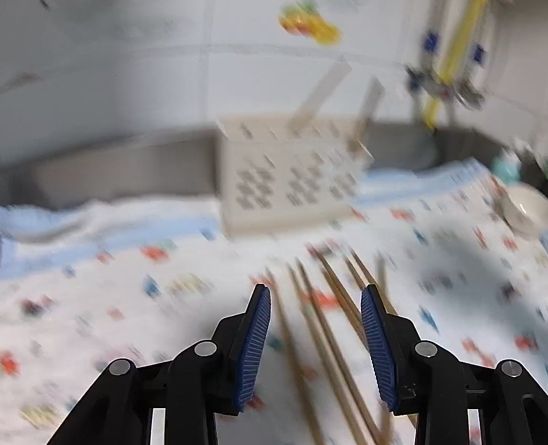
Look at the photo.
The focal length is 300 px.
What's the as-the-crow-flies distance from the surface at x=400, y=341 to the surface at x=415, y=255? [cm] 33.8 cm.
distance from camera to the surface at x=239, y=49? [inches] 13.6 in.
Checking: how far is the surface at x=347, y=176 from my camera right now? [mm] 372 mm.
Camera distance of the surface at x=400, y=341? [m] 0.077 m.
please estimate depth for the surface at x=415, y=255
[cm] 37.5 cm.
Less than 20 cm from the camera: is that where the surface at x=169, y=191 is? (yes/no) No.
